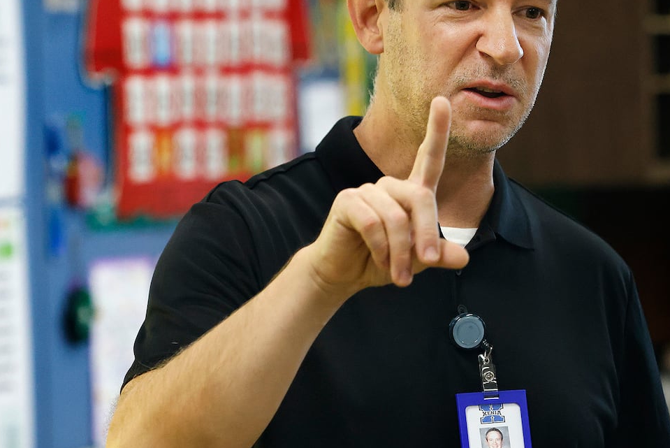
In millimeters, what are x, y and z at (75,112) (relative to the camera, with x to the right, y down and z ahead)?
(-495, -213, 5099)

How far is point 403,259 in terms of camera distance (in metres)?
2.07

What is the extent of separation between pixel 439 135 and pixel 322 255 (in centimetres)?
17

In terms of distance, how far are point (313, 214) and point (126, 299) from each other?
105 inches

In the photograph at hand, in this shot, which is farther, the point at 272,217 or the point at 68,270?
the point at 68,270

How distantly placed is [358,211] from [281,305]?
13 cm

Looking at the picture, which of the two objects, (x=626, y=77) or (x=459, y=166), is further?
(x=626, y=77)

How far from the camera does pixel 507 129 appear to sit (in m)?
2.64

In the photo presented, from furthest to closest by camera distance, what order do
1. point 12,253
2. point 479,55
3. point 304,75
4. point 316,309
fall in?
point 304,75 → point 12,253 → point 479,55 → point 316,309

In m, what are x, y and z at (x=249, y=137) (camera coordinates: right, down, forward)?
(-0.19, -0.19, 5.80)

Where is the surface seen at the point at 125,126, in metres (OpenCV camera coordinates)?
(-0.42, -0.19, 5.31)

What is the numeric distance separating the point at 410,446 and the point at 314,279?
431 millimetres

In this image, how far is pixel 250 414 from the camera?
222cm

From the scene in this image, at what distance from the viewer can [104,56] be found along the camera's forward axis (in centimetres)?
519

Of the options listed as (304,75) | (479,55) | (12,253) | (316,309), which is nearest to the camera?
(316,309)

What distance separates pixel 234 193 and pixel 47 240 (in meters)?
2.42

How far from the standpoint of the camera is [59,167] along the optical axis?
5.01m

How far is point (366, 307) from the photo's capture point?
262 cm

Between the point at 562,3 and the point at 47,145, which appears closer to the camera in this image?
the point at 47,145

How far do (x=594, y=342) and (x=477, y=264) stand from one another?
0.49 feet

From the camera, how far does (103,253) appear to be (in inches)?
207

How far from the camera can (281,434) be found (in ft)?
8.18

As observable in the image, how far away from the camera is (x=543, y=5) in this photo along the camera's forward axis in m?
2.72
